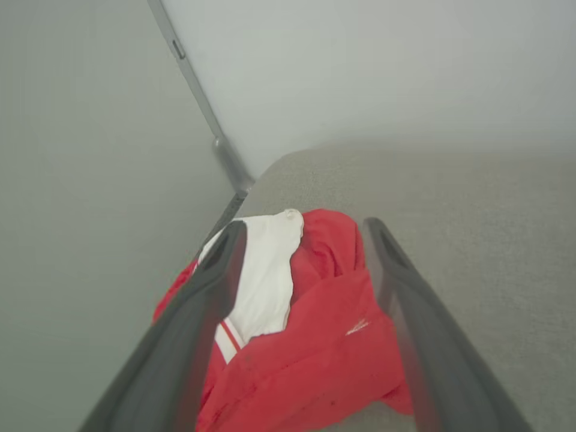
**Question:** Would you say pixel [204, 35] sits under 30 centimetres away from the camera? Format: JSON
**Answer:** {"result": false}

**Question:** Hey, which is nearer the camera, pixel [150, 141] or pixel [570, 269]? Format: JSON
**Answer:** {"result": "pixel [570, 269]"}

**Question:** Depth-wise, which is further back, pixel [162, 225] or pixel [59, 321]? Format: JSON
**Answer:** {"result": "pixel [162, 225]"}

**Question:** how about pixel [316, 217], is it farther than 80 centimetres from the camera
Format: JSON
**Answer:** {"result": false}

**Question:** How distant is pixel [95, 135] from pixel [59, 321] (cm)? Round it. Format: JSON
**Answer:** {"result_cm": 29}

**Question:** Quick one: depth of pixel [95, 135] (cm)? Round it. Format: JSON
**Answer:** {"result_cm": 48}

